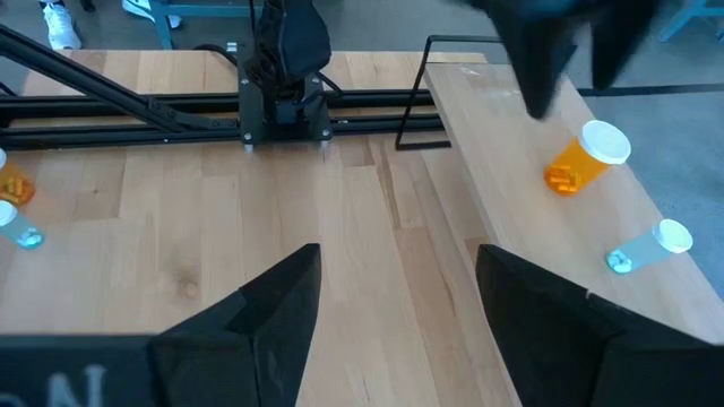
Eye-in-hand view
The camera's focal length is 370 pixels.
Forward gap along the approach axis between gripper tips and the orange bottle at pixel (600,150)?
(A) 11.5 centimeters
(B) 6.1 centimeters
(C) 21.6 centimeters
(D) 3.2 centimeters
C
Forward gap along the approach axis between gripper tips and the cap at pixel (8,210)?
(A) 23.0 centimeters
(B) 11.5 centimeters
A
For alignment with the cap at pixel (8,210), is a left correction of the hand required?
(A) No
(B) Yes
B
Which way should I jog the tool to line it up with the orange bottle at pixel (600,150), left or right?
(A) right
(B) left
A
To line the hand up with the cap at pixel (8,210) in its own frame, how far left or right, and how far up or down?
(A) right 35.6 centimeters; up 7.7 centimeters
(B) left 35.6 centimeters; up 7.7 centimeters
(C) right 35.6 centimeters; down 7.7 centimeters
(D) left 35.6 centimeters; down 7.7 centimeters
D
